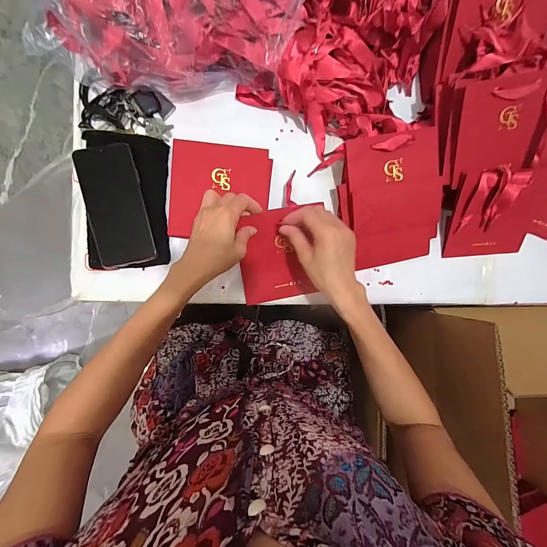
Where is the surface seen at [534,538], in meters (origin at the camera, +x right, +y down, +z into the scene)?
(0.602, 0.610, 0.659)

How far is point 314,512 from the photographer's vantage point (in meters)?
0.200

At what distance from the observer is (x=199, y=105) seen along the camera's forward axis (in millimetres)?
447

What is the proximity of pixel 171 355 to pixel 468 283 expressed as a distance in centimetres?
54.0

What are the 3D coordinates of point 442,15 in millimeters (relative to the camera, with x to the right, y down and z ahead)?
(244, -373, 413)

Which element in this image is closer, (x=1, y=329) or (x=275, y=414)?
(x=275, y=414)

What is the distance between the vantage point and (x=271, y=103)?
447 millimetres

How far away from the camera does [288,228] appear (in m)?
0.385

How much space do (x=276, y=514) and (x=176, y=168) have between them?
0.412 m

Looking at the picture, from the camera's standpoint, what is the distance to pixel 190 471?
223mm

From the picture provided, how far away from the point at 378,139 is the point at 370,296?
240mm

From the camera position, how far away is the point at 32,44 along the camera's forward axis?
0.383 m

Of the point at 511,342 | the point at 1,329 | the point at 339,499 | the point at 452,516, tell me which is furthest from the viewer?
the point at 1,329

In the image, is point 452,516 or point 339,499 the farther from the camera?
point 452,516

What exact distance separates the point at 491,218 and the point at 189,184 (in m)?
0.471

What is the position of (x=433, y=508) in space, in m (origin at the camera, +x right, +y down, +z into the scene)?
(0.147, 0.217, 0.263)

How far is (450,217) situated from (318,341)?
0.313 metres

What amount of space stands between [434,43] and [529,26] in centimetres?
11.6

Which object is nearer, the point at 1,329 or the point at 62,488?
the point at 62,488

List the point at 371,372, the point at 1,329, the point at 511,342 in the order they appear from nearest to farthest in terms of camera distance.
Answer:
the point at 371,372, the point at 511,342, the point at 1,329

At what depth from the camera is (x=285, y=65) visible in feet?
1.296

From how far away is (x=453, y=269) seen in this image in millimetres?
488

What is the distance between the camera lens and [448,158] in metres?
0.432
